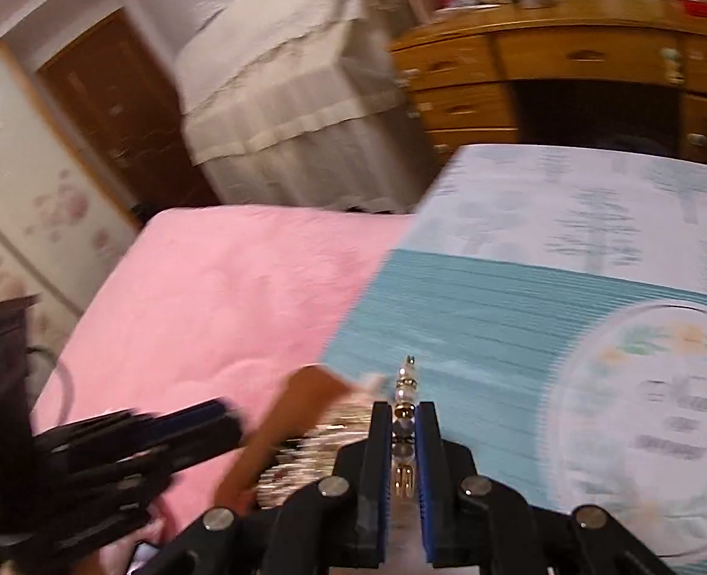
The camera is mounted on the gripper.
Quick one: point (x=352, y=320) nearer the lens than point (x=202, y=190)? Yes or no?
Yes
Quick one: point (x=332, y=102) nearer the lens than point (x=451, y=452)? Yes or no?
No
Quick one: point (x=402, y=130) nearer the lens than point (x=184, y=494)? Yes or no?
No
What depth does the camera see point (x=323, y=235) at?
0.77m
